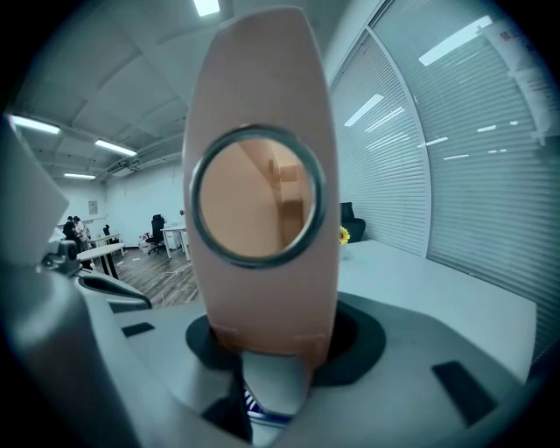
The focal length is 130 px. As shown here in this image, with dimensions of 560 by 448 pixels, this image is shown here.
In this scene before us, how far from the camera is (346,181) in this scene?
1.193 m

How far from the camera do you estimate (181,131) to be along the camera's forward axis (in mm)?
3086

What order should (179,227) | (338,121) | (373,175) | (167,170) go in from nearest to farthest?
(373,175), (338,121), (179,227), (167,170)

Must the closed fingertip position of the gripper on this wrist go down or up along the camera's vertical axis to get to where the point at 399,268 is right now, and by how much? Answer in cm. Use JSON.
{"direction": "down", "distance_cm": 15.6}

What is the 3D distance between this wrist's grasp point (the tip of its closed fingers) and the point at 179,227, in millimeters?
3749

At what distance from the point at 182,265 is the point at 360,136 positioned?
353.7cm

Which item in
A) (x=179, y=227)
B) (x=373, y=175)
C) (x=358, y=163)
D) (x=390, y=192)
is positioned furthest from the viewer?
(x=179, y=227)

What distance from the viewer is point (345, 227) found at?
3.404 ft

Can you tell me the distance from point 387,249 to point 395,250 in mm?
49

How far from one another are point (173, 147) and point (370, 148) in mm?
4993

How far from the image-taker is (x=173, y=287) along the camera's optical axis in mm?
1548

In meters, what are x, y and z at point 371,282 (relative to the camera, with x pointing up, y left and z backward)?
(-0.227, -0.330, -0.417)

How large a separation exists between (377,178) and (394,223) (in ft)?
1.121

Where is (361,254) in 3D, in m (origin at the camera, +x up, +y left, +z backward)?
(-0.182, -0.441, -0.672)

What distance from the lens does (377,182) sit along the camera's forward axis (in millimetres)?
802

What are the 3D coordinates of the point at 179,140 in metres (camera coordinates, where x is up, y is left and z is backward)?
(2.486, 3.162, -2.973)

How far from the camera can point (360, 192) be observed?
3.328 feet

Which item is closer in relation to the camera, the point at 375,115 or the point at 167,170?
the point at 375,115

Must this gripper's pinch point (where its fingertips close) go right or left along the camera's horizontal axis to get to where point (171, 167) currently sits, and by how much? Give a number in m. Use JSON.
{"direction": "left", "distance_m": 3.745}

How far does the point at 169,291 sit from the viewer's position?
1424mm

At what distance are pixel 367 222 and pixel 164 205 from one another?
5364mm

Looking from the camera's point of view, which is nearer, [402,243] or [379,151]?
[402,243]

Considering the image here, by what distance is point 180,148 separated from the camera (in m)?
3.101

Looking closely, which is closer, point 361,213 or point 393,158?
point 393,158

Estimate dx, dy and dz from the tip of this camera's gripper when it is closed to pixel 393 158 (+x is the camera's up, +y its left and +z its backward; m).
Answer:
(0.448, -0.686, -0.522)

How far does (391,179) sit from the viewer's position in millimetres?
676

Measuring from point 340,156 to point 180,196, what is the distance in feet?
14.935
